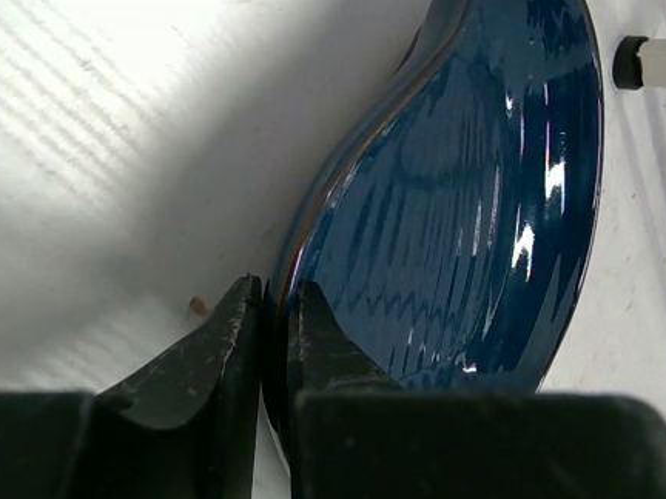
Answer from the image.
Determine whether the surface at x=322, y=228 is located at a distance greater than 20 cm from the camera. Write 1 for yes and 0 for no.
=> 0
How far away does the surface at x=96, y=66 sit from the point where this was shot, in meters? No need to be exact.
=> Depth: 0.13 m.
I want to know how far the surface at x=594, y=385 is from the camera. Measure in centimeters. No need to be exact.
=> Roughly 35 cm from the viewpoint.
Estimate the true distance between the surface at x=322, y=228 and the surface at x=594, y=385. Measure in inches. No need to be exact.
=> My estimate is 11 in.
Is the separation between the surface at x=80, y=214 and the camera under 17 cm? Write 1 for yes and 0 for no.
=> 1
